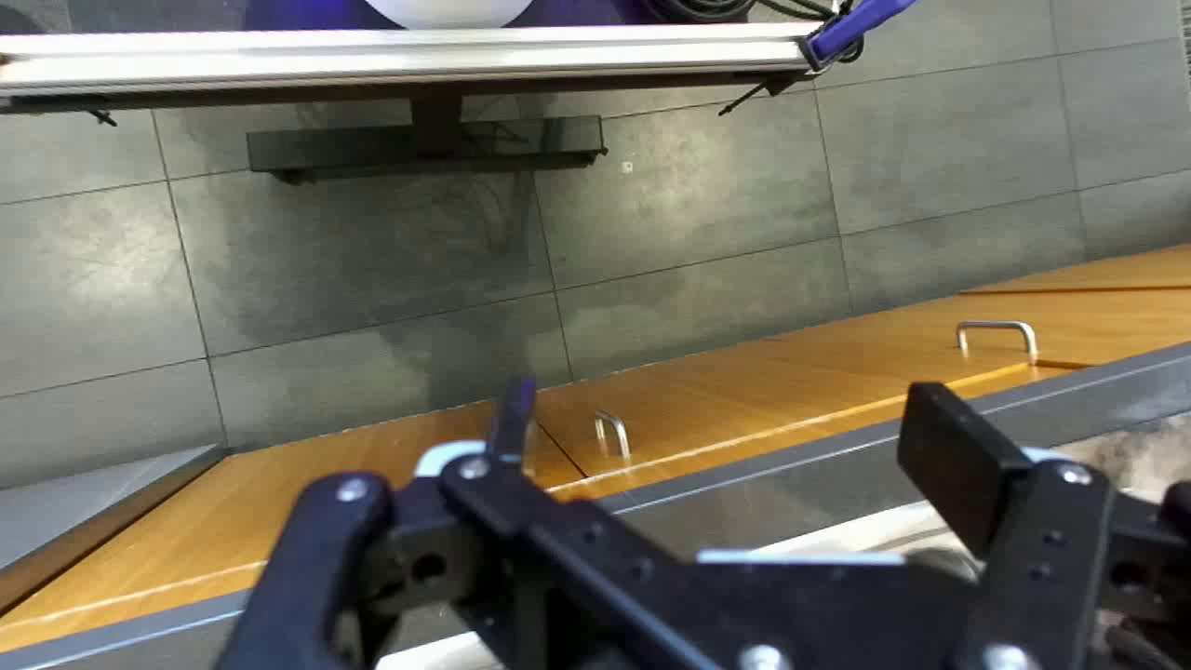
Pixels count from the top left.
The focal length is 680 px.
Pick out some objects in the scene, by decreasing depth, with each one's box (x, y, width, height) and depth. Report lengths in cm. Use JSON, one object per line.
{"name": "wooden cabinet", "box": [538, 313, 491, 163], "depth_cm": 72.3}
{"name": "wooden cabinet", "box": [0, 403, 582, 248], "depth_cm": 60.4}

